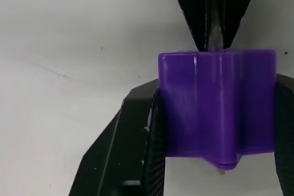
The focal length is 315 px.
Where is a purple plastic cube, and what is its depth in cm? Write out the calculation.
Location: (217, 101)
Edges: (216, 50), (221, 169)
Size in pixels = √((221 − 216)² + (169 − 50)²) = 119 px
Actual size ≈ 3.0 cm
Depth = focal length × actual size ÷ size in pixels = 315 × 3.0 ÷ 119 = 7.9 cm
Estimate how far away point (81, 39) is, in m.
0.10
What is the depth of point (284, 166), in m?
0.08
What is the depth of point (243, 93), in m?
0.08
